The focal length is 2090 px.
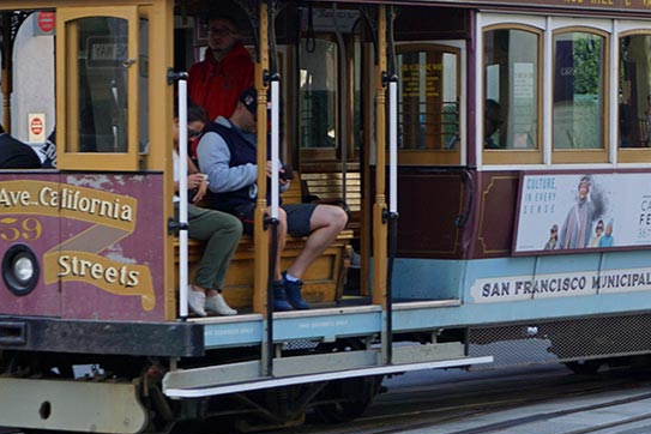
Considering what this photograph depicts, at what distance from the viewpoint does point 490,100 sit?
13.5m

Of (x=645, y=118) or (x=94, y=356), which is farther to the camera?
(x=645, y=118)

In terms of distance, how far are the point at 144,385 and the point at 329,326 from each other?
1265mm

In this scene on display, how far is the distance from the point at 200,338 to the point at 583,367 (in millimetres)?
5462

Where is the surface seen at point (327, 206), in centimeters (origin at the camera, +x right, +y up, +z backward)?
(1, 6, -1281)

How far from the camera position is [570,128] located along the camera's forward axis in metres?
14.0

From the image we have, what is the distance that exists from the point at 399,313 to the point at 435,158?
46.3 inches

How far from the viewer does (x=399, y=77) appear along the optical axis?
13.6 meters

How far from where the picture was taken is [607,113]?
14.2 metres

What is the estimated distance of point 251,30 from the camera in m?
12.4

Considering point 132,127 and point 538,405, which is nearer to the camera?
point 132,127

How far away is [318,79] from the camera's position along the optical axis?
13.6 m

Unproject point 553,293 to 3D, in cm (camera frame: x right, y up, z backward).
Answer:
(153, -51, -1411)

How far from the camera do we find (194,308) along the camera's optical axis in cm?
1187

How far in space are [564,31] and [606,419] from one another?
101 inches

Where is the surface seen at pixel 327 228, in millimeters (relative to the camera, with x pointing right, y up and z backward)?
(14, -69, -12732)

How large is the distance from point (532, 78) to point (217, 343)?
10.4 ft

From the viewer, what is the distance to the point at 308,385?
12796mm

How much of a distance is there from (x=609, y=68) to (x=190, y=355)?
413 centimetres

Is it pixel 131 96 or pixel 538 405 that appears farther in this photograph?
pixel 538 405

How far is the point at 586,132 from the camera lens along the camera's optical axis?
14.1 m
